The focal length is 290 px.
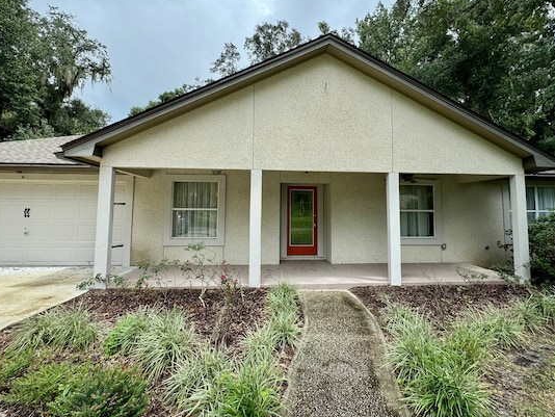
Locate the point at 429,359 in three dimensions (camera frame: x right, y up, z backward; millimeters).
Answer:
(1710, -1673, -3305)

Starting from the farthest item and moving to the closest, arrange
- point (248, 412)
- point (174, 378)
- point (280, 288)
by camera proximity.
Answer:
point (280, 288)
point (174, 378)
point (248, 412)

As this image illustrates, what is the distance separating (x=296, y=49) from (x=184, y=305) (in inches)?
216

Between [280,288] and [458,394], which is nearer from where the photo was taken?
[458,394]

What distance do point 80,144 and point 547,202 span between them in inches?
510

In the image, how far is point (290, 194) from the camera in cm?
893

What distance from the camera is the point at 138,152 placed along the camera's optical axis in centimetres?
606

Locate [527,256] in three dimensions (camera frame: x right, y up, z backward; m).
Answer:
(5.67, -1.06, -6.48)

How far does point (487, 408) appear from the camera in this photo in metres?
2.86

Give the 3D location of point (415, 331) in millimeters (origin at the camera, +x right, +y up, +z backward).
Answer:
(1847, -1623, -3931)

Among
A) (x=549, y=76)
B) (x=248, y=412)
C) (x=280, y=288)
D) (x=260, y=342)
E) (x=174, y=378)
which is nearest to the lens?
(x=248, y=412)

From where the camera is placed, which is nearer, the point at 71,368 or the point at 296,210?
the point at 71,368

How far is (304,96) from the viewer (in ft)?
20.5

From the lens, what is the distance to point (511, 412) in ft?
9.56

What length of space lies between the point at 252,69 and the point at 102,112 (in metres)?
22.8

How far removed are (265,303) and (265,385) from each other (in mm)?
2270

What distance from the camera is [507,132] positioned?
6083 millimetres

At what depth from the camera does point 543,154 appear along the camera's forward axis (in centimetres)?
621

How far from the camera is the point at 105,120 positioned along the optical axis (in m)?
24.3

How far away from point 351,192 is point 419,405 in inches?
243

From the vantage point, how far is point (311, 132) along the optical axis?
6.23 meters

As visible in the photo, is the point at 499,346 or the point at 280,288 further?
the point at 280,288

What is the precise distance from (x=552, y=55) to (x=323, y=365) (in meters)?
11.6
